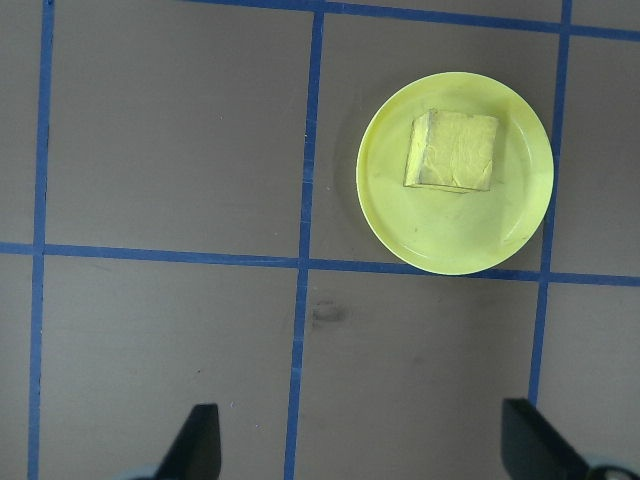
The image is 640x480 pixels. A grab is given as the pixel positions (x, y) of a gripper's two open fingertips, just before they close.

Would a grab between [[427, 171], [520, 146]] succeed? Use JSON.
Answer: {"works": false, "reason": "finger_hits_object"}

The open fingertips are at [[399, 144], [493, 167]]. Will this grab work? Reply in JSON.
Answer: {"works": true}

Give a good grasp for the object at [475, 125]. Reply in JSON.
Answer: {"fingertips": [[433, 197], [461, 111]]}

